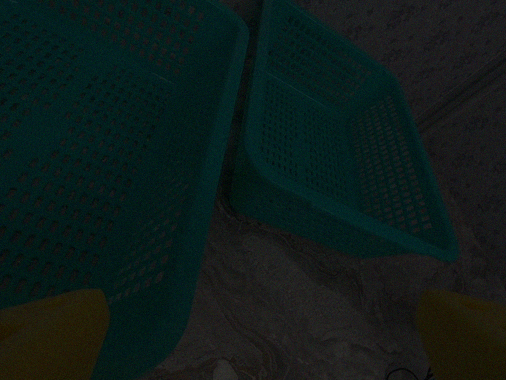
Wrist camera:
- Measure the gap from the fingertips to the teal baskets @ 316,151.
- About 0.393 m
